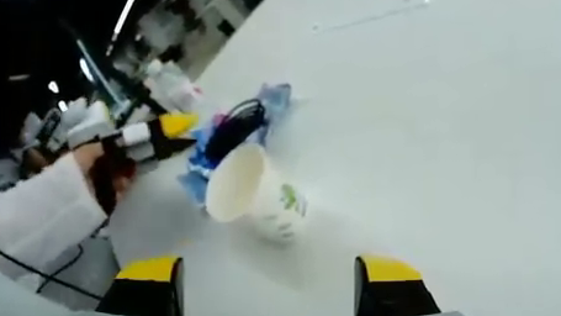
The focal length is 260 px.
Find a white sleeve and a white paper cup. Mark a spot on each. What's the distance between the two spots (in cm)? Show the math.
White sleeve: pixel (46, 214), depth ≈ 22.4 cm
White paper cup: pixel (245, 189), depth ≈ 22.2 cm
Gap across the image ≈ 24.9 cm
Depth gap = 22.4 - 22.2 = 0.2 cm
Straight-line distance = √(gap across the image² + depth gap²) = √(24.9² + 0.2²) = 24.9 cm
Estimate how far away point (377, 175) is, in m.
0.21
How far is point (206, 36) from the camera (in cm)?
468.3
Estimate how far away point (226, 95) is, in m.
0.58
